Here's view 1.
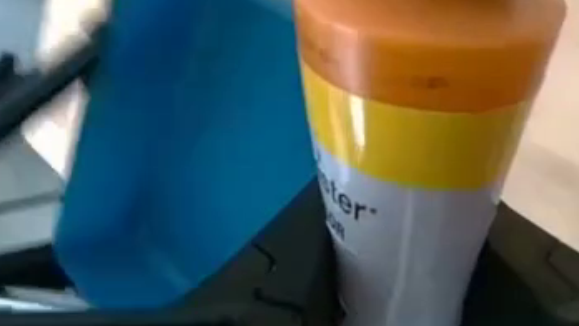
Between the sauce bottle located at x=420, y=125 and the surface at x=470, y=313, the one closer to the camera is the sauce bottle located at x=420, y=125.
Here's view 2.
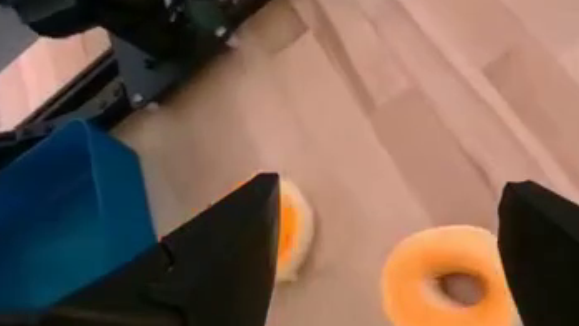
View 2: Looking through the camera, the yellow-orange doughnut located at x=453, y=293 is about 0.356 meters away.
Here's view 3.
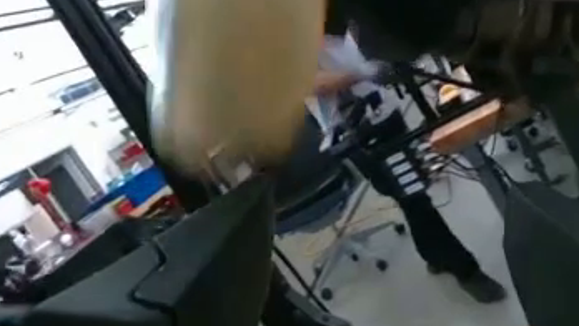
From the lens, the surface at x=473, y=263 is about 2.578 meters away.
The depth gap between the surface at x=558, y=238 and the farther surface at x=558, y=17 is 0.080 meters.
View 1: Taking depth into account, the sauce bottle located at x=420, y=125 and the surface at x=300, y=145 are 0.289 meters apart.
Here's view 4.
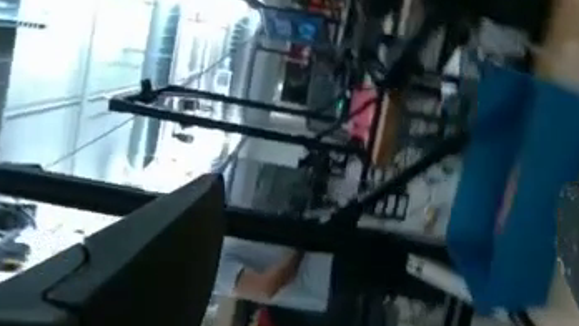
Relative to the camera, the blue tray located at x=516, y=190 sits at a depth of 0.530 meters.
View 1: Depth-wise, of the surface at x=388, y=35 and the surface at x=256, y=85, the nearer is the surface at x=388, y=35.
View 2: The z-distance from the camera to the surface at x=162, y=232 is 0.513 meters.
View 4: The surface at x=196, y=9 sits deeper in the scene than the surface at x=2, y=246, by 0.637 meters.
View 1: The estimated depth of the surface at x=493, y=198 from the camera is 0.072 meters.
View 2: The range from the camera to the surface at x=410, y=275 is 0.355 meters.
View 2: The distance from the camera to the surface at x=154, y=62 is 0.536 meters.
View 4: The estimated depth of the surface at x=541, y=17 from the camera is 0.662 meters.
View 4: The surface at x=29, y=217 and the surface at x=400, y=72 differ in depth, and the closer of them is the surface at x=400, y=72.
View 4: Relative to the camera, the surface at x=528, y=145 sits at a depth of 0.516 meters.
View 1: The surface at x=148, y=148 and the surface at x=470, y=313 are 0.379 meters apart.
